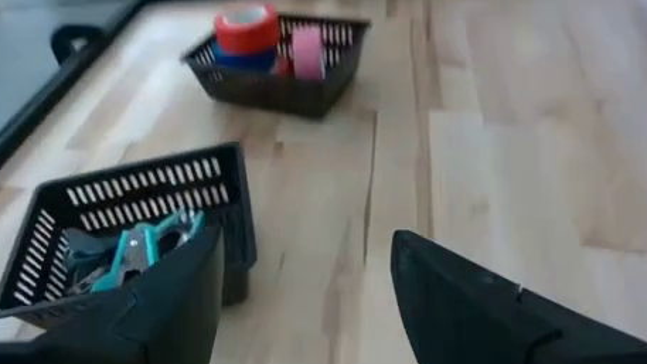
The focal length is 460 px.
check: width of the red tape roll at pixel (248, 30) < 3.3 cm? No.
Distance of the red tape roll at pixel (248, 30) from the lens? Approximately 43.4 cm.
